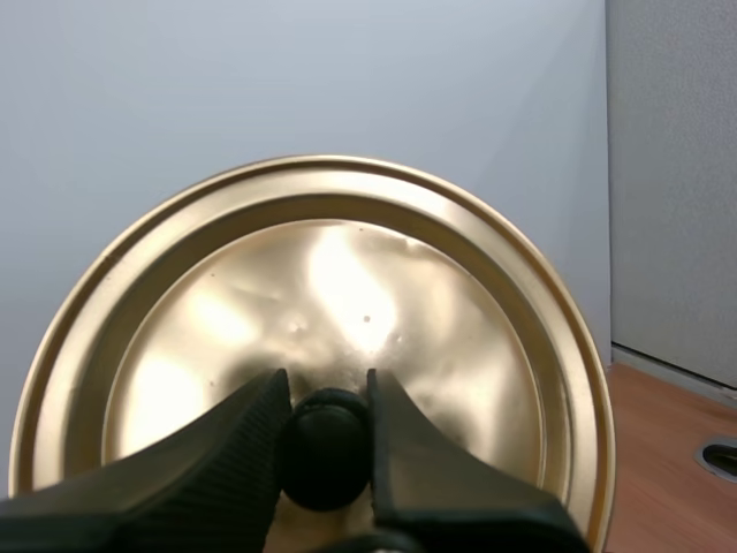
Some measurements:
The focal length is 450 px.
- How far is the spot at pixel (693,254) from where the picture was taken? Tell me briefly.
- Approximately 66.0 cm.
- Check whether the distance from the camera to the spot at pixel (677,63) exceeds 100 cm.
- No.
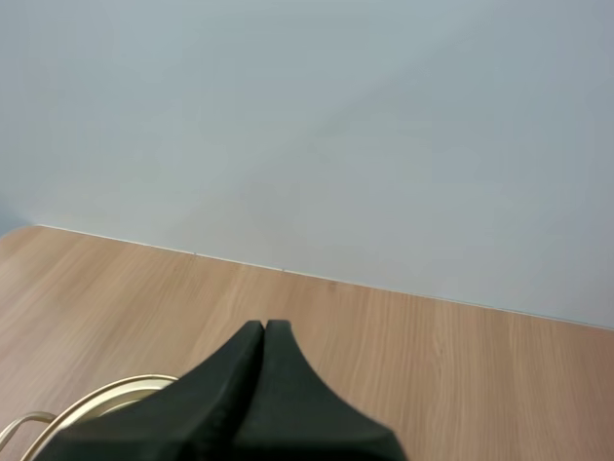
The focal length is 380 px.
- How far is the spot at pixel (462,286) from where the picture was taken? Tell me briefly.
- Approximately 44.6 cm.
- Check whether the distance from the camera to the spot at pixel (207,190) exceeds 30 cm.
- Yes.
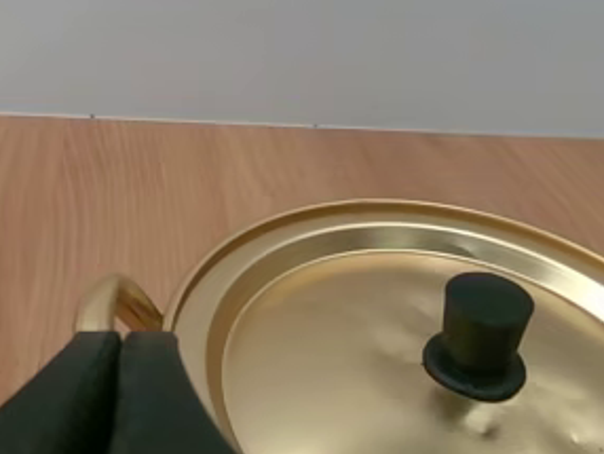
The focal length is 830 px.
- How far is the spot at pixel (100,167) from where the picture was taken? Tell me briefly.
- Approximately 43.8 cm.
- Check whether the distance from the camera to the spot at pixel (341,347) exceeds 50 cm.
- No.
